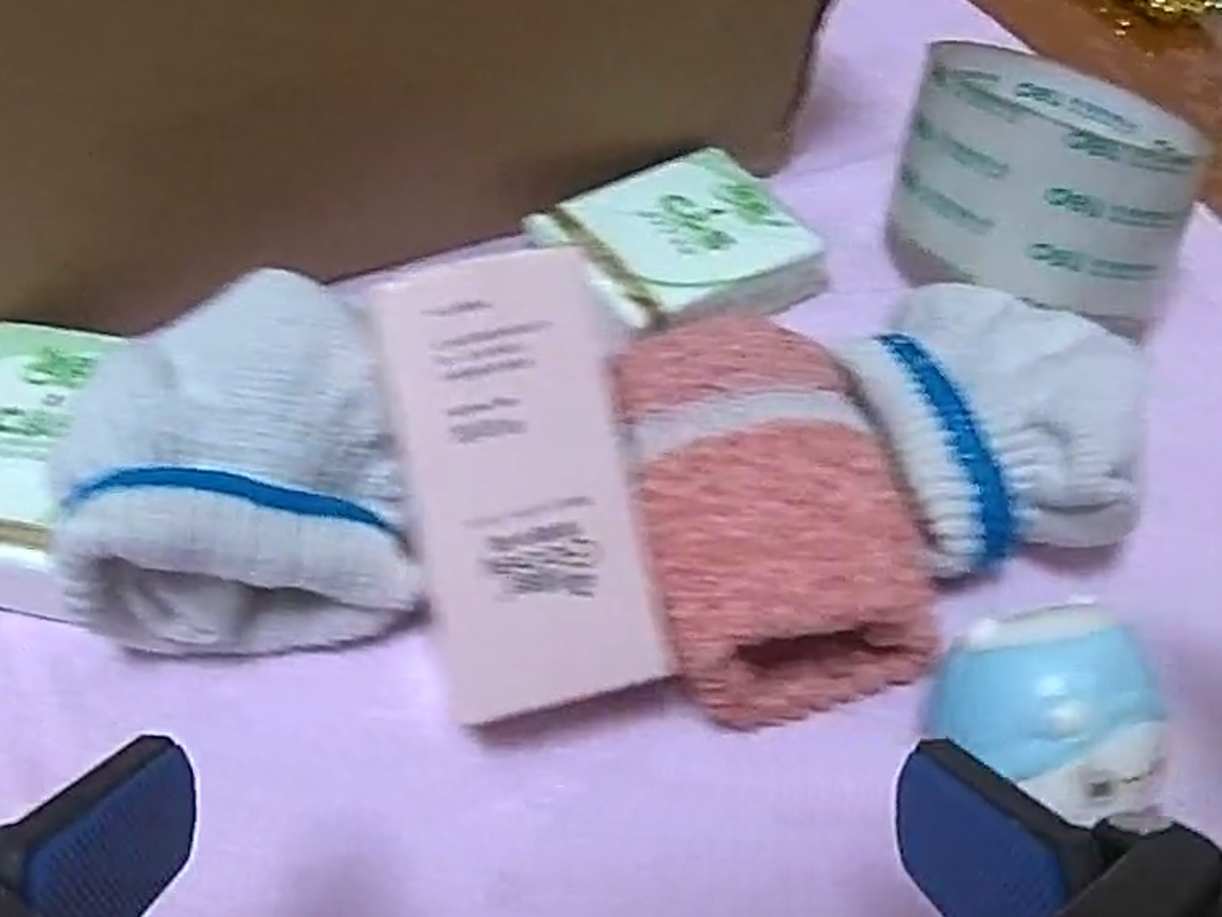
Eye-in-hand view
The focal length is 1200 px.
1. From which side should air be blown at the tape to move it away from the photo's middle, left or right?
left
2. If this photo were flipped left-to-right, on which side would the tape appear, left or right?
left
